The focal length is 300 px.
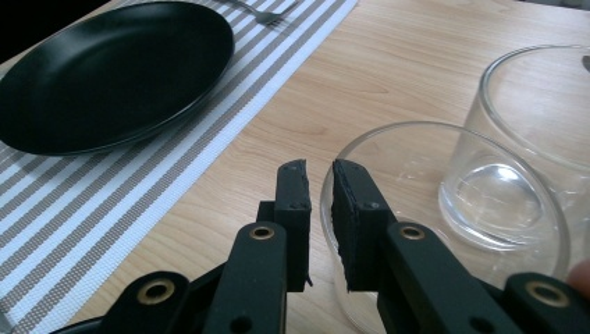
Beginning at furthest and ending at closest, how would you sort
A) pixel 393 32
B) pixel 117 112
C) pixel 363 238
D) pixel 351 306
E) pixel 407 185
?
pixel 393 32 > pixel 117 112 > pixel 407 185 > pixel 351 306 > pixel 363 238

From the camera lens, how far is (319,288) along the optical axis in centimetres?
16.6

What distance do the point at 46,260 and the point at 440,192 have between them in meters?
0.255

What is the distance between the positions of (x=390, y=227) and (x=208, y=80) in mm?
225

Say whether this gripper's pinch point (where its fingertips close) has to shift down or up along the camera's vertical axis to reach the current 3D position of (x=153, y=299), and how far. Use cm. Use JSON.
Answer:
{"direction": "down", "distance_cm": 1.6}

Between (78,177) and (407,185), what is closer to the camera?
(407,185)

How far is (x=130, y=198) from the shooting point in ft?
0.703

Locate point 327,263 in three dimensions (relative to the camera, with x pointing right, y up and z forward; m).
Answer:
(0.020, -0.055, 0.173)

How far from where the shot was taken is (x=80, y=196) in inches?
8.64

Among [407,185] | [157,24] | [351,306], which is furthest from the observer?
[157,24]

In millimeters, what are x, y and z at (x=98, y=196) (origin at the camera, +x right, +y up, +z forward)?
(-142, -21, 218)

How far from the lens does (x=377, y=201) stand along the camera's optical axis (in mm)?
80

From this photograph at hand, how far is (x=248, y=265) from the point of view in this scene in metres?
0.061

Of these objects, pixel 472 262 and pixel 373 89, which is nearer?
pixel 472 262

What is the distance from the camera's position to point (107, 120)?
0.836ft

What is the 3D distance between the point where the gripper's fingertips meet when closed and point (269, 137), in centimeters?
12.9

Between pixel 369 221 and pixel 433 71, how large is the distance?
230mm

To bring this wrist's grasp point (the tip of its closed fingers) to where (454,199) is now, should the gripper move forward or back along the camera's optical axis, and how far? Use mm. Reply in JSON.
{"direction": "forward", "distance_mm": 72}

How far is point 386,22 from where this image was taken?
0.309 meters

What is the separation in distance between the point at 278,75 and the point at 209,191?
0.421 feet

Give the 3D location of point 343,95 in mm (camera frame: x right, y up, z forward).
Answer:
(42, 61, 253)

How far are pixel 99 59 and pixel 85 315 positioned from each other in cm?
25.4

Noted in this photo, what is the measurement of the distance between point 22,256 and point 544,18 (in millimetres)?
470

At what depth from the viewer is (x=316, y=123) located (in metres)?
0.237

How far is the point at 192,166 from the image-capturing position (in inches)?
8.86

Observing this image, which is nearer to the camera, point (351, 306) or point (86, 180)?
point (351, 306)

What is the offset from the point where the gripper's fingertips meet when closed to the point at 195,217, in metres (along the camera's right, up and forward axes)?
(-0.074, -0.025, 0.087)
